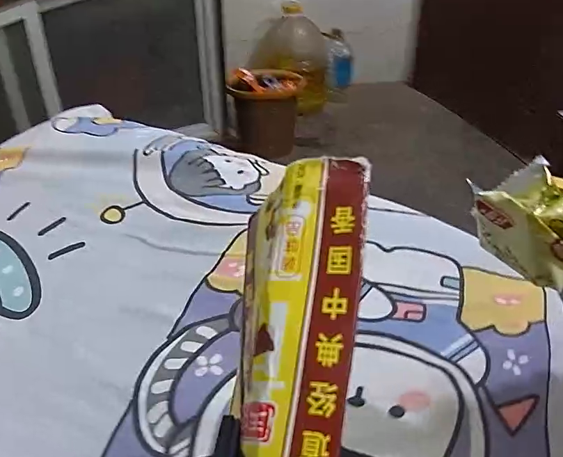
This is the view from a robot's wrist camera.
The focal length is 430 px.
[request] Distance from the surface at 155,275 to the brown bin at 264,115?
[reply] 117cm.
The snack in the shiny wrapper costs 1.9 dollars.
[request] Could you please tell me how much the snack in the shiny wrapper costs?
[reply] 1.9 dollars
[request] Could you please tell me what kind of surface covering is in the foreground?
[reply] A white cloth with cartoon prints
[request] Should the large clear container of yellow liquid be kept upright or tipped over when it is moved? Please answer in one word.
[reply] Upright
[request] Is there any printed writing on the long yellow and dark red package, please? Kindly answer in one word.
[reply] Yes
[request] Okay, the surface at 38,400 versus the surface at 101,316: which one's closer to the camera?
[reply] The surface at 38,400.
[request] Depth estimate for the brown bin at 264,115, please.
[reply] 140cm.
